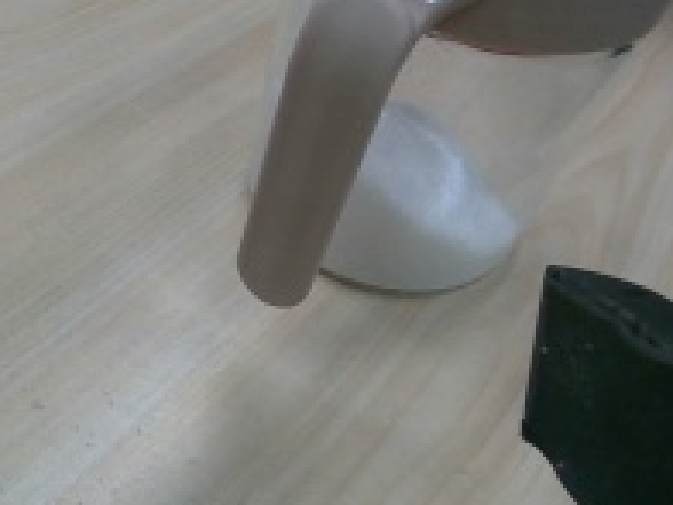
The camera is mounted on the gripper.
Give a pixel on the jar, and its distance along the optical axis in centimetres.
(x=478, y=49), 14.8 cm
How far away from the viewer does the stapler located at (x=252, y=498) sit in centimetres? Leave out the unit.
Stapler not found
